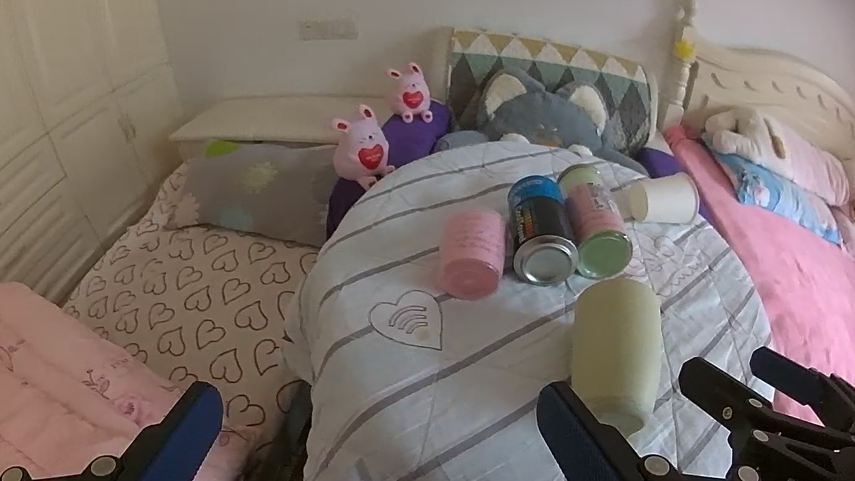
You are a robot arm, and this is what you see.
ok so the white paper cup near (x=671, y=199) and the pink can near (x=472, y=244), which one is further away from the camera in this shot The white paper cup, I'd say.
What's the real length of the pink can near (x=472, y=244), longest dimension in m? It comes to about 0.084 meters.
